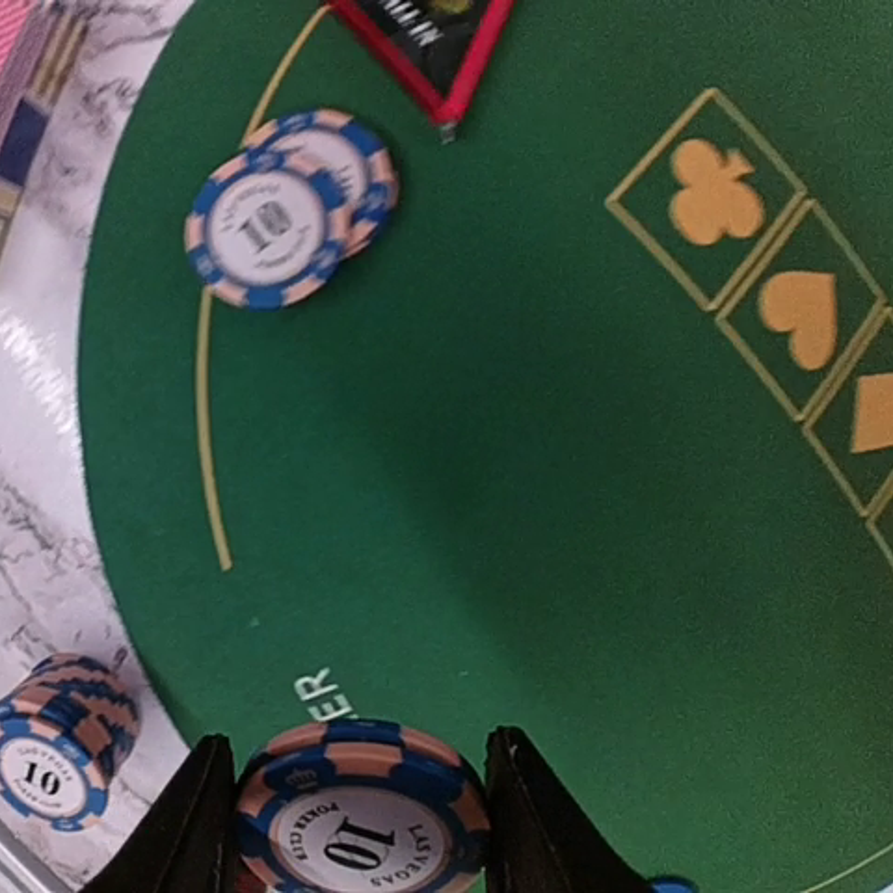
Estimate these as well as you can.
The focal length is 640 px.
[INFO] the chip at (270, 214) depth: 6 inches.
